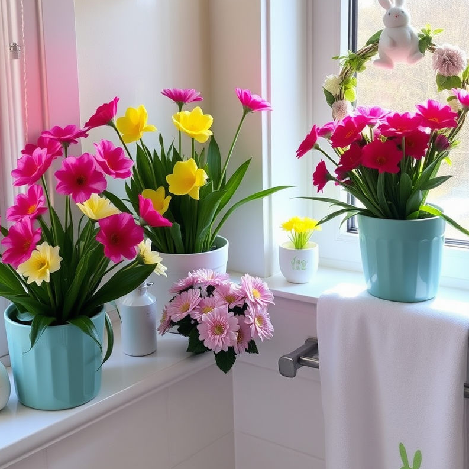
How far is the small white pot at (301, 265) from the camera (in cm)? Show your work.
Edges: (291, 242), (291, 283)
Real span ≈ 8.2 cm
Span in the image = 283 - 242 = 41 px
Focal length ≈ 720 px
Distance = focal length × real span / span in the image = 720 × 8.2 / 41 = 144.0 cm
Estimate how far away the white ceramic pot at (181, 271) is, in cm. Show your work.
Edges: (151, 294), (226, 239)
Real span ≈ 16.8 cm
Span in the image = √((226 - 151)² + (294 - 239)²) = 93 px
Distance = focal length × real span / span in the image = 720 × 16.8 / 93 = 130.1 cm
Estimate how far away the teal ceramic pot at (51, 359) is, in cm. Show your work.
Edges: (26, 313), (26, 406)
Real span ≈ 13.8 cm
Span in the image = 406 - 313 = 93 px
Distance = focal length × real span / span in the image = 720 × 13.8 / 93 = 106.8 cm
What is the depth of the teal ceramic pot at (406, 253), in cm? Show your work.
Edges: (402, 220), (402, 302)
Real span ≈ 13.6 cm
Span in the image = 302 - 220 = 82 px
Distance = focal length × real span / span in the image = 720 × 13.6 / 82 = 119.4 cm
